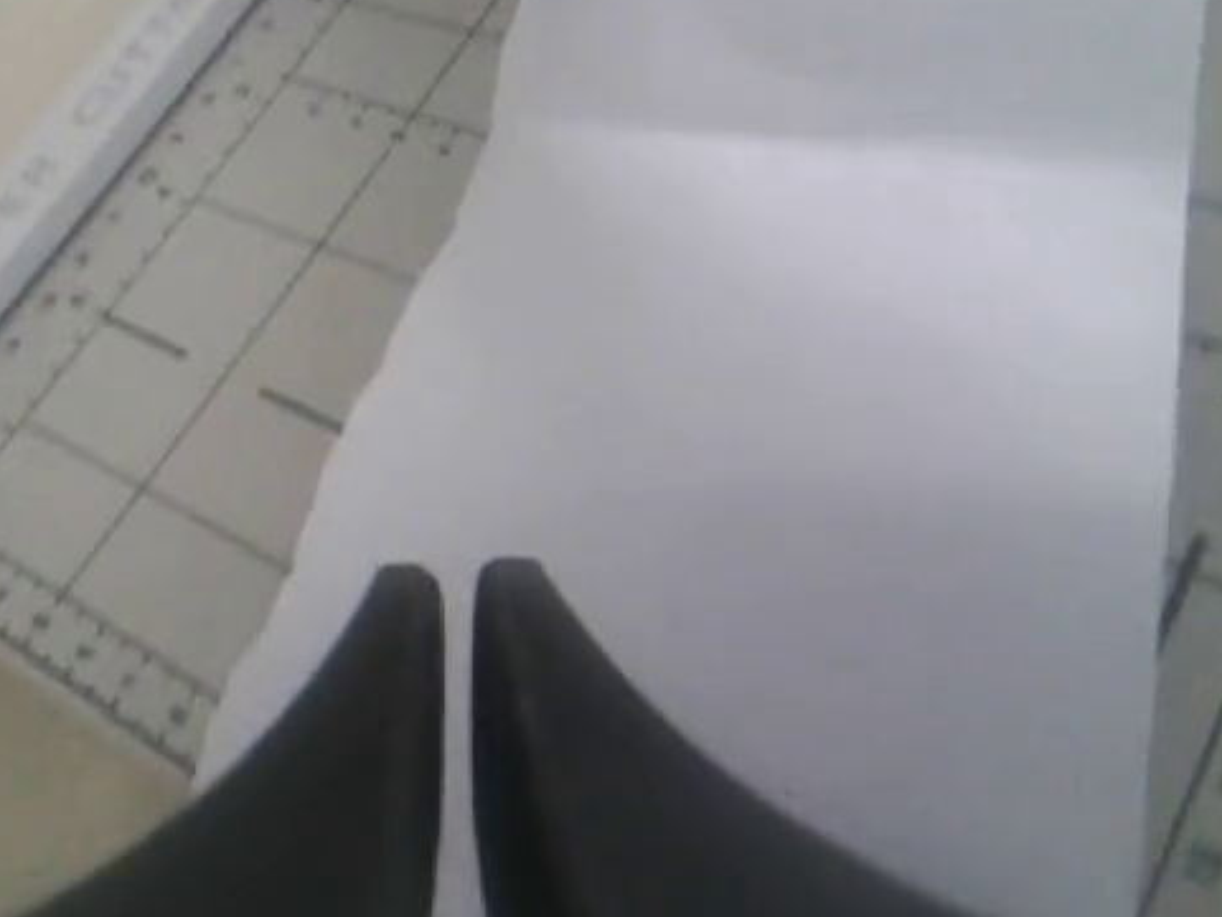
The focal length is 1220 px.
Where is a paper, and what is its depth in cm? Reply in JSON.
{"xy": [783, 341], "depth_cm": 17.4}
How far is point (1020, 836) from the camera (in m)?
0.134
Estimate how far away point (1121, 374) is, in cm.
15.5
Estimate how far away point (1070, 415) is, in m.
0.155
